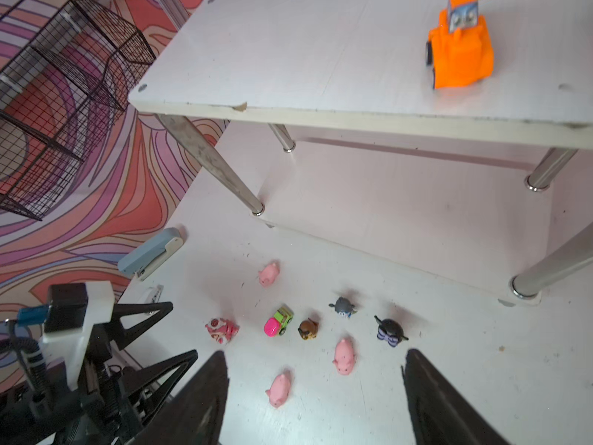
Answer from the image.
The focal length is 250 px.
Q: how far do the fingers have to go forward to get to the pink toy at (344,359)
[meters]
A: about 0.209 m
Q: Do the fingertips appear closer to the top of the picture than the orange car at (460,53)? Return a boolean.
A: false
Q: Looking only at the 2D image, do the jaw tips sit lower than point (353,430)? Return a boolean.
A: false
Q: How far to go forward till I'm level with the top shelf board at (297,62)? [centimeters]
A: about 19.9 cm
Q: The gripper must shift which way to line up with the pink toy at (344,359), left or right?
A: right
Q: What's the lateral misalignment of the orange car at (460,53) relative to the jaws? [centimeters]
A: 7.8 cm right
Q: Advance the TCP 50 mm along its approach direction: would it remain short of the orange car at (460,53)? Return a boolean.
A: true
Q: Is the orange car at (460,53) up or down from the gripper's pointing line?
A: up
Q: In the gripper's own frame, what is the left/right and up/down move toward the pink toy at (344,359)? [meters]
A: 0.048 m right, then 0.281 m down
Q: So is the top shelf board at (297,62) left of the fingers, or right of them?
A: left
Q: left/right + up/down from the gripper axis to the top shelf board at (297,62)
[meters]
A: 0.017 m left, then 0.107 m up
